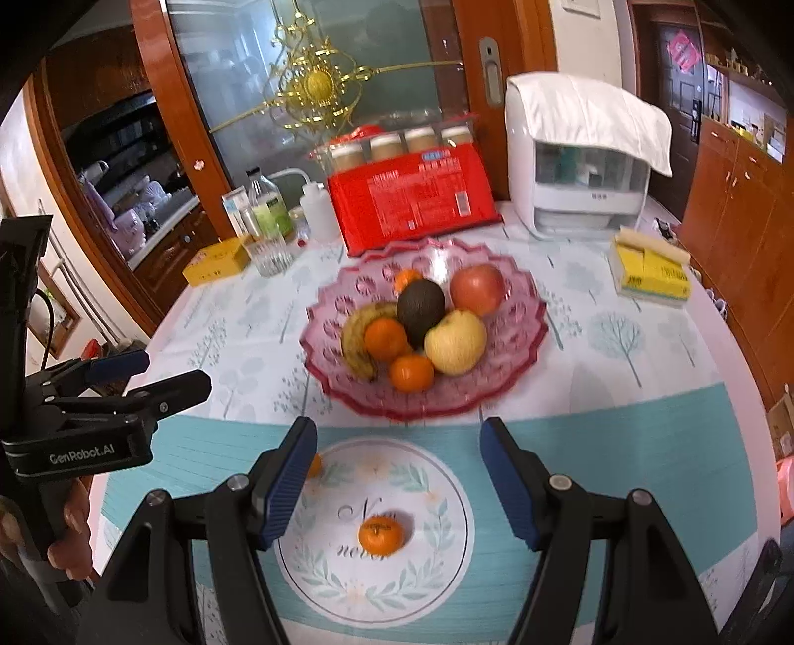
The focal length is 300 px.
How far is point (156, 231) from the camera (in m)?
1.130
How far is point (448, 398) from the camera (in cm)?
28.8
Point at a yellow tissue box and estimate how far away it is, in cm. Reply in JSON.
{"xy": [219, 260], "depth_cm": 58.7}
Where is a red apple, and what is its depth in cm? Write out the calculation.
Pixel: (475, 288)
Edges: (450, 296), (505, 285)
Span in pixels = sqrt((505 - 450)**2 + (296 - 285)**2) = 56 px
Real span ~ 6.5 cm
Depth = focal length * real span / span in pixels = 300 * 6.5 / 56 = 34.8 cm
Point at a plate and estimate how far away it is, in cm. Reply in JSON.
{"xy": [516, 328], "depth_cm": 32.1}
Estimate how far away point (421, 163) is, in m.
0.449
